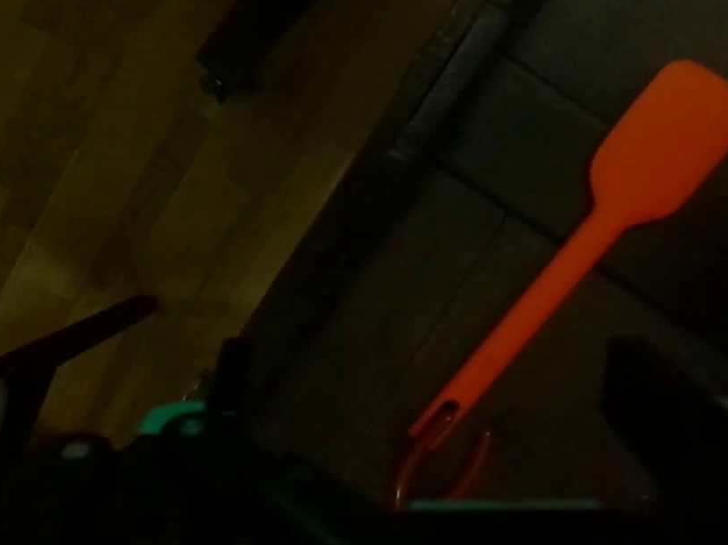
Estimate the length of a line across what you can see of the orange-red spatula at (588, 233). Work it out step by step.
Physical size ≈ 26.5 cm
Edge pixels: (414, 437), (722, 79)
Size in pixels = √((722 - 414)² + (437 - 79)²) = 472 px
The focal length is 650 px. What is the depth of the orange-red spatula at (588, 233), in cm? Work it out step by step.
Distance = focal length × physical size / size in pixels = 650 × 26.5 / 472 = 36.5 cm
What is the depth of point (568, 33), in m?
0.359
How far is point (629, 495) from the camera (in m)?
0.404
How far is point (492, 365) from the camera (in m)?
0.387
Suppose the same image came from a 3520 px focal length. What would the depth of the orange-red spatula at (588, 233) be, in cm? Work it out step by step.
Distance = focal length × physical size / size in pixels = 3520 × 26.5 / 472 = 197.6 cm
